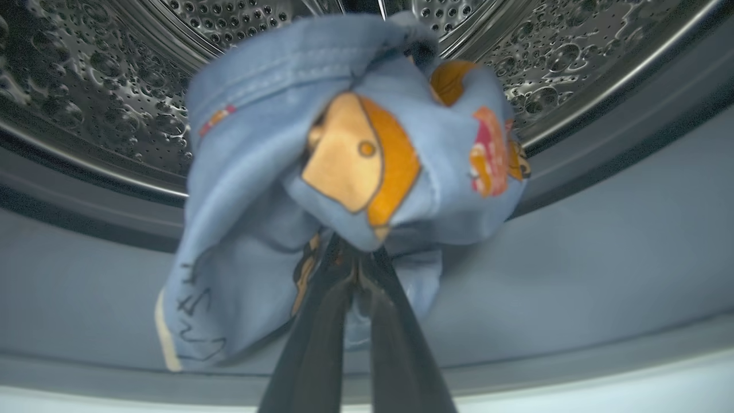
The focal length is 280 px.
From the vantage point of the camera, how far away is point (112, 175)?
15.4 centimetres

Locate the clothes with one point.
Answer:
[344, 160]

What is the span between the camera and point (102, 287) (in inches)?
4.70

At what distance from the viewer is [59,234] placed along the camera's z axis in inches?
4.73

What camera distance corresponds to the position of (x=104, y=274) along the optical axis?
12.3 cm

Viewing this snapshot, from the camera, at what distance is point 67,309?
0.107 metres

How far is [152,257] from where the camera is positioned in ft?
0.464
